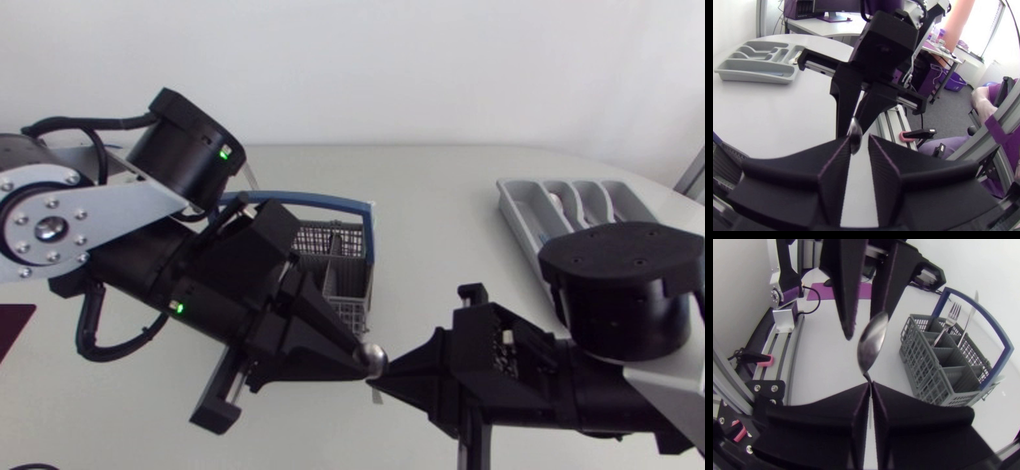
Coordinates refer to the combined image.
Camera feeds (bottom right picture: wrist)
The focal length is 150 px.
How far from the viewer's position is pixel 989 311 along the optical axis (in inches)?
22.06

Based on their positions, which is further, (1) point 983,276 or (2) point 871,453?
(1) point 983,276

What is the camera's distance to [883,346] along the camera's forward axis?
1.351 feet

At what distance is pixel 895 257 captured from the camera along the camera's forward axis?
84 millimetres

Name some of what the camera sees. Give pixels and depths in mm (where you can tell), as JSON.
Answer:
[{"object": "basket", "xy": [942, 367]}, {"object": "bowl", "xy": [872, 341], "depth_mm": 78}]

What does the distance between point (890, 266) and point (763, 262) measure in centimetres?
223.3

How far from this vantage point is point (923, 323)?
0.350 m

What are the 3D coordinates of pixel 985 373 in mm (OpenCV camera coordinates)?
(257, 45, 236)

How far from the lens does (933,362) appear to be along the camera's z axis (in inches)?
8.91

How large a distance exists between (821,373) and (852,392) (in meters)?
0.264

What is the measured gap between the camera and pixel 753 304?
1.421 m

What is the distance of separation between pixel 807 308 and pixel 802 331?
15.2 centimetres

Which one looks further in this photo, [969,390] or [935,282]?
[969,390]

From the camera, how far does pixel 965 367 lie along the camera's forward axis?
0.226 meters

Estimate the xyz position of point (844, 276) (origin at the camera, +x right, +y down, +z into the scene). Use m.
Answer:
(-0.013, -0.044, 0.075)

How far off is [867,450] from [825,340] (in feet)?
0.987

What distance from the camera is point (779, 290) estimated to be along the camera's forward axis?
0.918 feet

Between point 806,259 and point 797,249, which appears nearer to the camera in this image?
point 797,249
